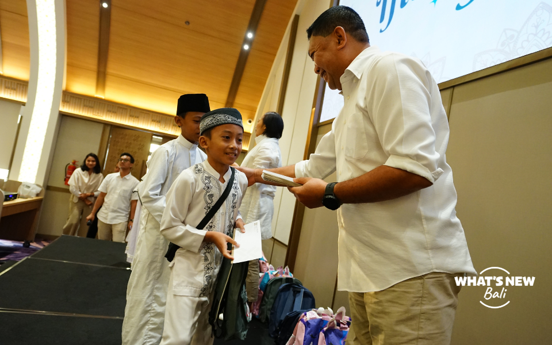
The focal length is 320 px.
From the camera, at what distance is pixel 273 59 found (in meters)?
6.99

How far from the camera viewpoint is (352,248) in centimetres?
91

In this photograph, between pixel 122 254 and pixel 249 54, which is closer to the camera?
pixel 122 254

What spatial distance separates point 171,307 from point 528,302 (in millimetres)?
1485

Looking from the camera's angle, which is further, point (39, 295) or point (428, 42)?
point (39, 295)

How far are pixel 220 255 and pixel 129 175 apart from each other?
4.42m

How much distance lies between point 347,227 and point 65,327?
2217mm

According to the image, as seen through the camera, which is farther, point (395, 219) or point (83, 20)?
point (83, 20)

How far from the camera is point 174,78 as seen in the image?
738 cm

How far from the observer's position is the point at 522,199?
1.42 m

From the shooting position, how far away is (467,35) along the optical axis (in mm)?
1819

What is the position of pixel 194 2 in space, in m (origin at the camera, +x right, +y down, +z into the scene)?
(-1.53, -3.20, 6.08)

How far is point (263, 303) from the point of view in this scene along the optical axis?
2.94 metres

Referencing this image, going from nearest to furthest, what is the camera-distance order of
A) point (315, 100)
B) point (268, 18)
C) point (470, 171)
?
point (470, 171)
point (315, 100)
point (268, 18)

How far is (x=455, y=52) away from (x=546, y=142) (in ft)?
2.66

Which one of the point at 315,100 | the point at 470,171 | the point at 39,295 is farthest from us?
the point at 315,100

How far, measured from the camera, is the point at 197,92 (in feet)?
25.7

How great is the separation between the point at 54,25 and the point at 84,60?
35.4 inches

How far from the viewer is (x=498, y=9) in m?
1.64

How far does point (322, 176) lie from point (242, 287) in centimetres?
62

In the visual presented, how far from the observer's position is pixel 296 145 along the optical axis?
4453 mm

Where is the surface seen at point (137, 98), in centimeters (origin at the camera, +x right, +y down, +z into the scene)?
(-330, -176, 767)

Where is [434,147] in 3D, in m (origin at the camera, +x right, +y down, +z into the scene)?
(0.41, -0.06, 0.84)
